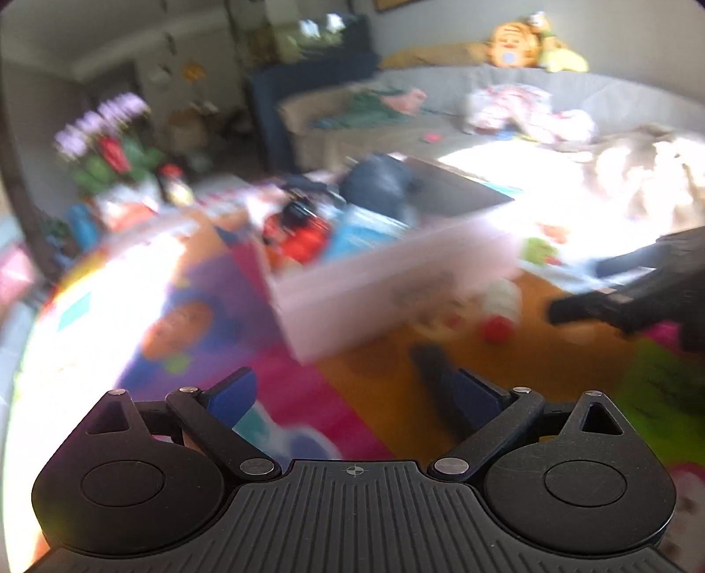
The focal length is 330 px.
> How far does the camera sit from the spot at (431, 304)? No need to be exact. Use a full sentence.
The distance between the lens and the spot at (431, 304) is 243 millimetres.
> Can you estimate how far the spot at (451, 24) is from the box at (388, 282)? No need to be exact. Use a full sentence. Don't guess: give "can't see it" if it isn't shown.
Measured in 3D, the distance from the box at (388, 282) to the spot at (451, 24) is 1975 millimetres.
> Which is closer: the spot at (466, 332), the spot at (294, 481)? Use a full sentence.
Between the spot at (466, 332) and the spot at (294, 481), the one closer to the camera is the spot at (294, 481).
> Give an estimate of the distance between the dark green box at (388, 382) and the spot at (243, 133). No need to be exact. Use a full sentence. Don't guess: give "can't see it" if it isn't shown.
can't see it
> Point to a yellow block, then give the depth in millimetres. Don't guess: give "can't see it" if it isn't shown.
can't see it
